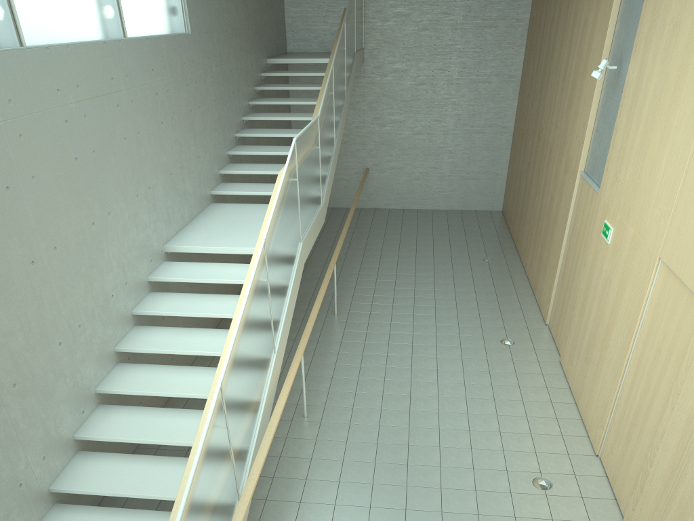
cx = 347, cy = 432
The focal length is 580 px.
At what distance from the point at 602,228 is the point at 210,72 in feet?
17.5

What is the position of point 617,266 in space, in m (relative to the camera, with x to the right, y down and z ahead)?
(2.58, -1.59, 5.50)

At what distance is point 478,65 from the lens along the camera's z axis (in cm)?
1141

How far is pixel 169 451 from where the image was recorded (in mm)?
5943

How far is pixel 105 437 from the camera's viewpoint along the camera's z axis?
15.8ft

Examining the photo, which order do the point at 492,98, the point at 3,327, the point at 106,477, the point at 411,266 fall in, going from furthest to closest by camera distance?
the point at 492,98, the point at 411,266, the point at 106,477, the point at 3,327

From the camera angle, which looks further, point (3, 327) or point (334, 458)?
point (334, 458)

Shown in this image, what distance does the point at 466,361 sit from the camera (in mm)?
7396

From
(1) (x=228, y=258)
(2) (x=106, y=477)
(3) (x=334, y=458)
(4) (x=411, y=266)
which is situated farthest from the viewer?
(4) (x=411, y=266)

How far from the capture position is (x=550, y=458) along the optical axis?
19.0 ft

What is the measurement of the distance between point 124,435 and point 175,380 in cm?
72

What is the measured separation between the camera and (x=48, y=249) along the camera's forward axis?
14.3 feet

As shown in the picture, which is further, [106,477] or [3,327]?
[106,477]

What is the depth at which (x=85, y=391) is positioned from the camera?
4971mm

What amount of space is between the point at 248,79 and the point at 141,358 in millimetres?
5794

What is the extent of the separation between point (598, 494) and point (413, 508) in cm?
174

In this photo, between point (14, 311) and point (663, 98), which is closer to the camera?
point (14, 311)

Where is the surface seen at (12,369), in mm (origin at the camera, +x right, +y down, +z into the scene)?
(-2346, -446, 4038)

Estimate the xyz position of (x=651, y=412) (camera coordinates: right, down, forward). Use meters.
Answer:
(2.45, -0.16, 4.63)

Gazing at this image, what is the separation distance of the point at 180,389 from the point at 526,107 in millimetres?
9247

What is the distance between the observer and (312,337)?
26.2ft

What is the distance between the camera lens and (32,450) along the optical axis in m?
4.30

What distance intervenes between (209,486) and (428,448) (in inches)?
113
